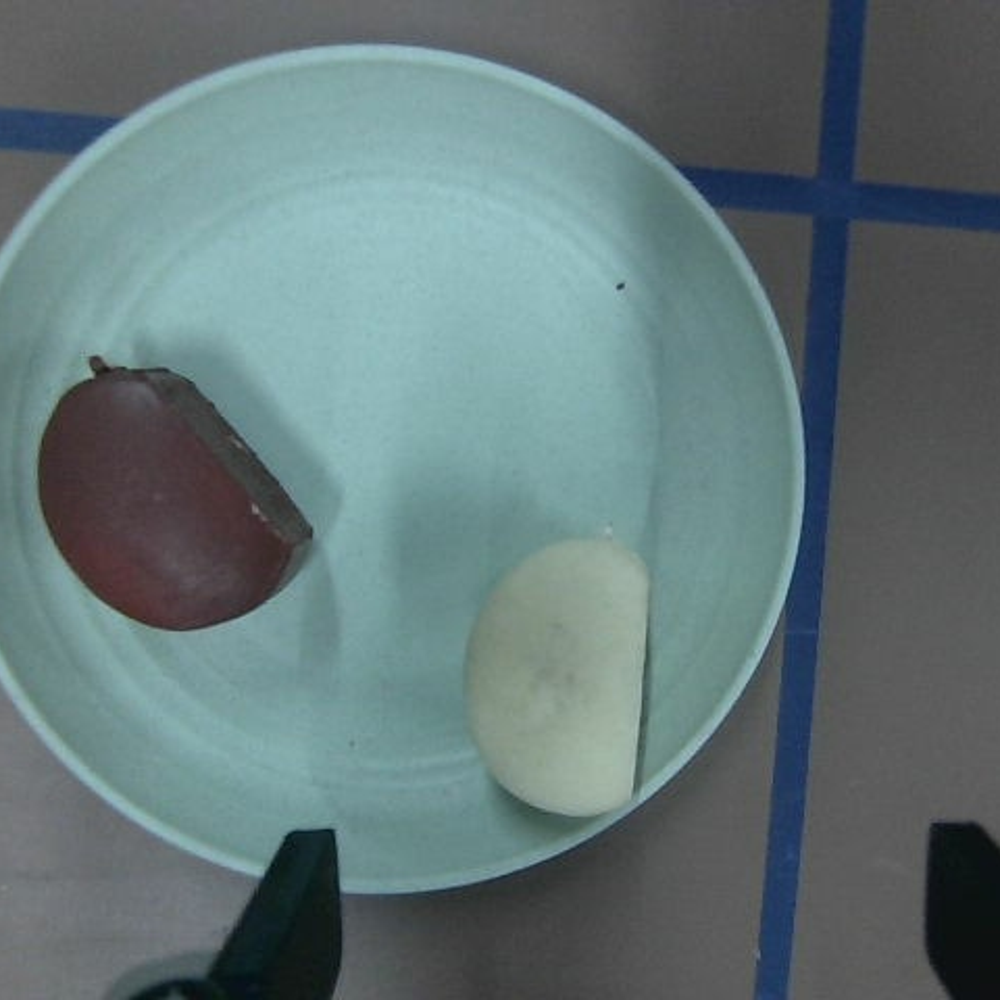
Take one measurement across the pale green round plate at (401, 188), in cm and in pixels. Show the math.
True size: about 19.8 cm
Edge pixels: (371, 46), (371, 892)
Apparent size = 892 - 46 = 846 px
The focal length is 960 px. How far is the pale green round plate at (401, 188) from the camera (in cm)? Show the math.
Depth = focal length * true size / apparent size = 960 * 19.8 / 846 = 22.5 cm
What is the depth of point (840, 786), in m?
0.27
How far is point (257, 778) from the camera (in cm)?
24.7
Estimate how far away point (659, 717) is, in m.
0.25
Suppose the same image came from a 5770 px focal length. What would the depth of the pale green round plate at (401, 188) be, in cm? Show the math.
Depth = focal length * true size / apparent size = 5770 * 19.8 / 846 = 135.0 cm
